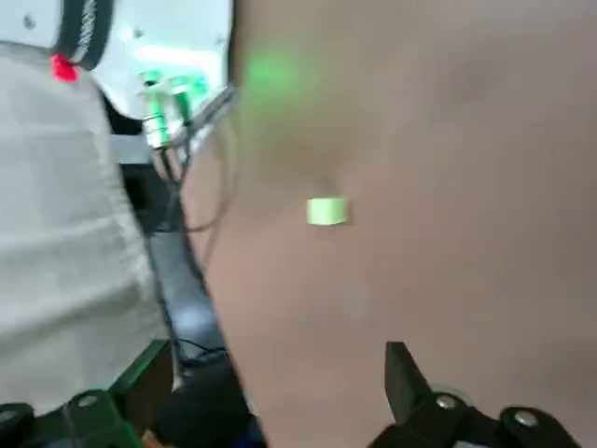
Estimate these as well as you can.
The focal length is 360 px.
how much further forward from fingertips to the pale green block
Use millimetres. No need to be exact.
Answer: ~176 millimeters
Move the jaws to point at the pale green block: how far each way? Use millimetres. No need to be exact.
Answer: right by 27 millimeters and up by 46 millimeters
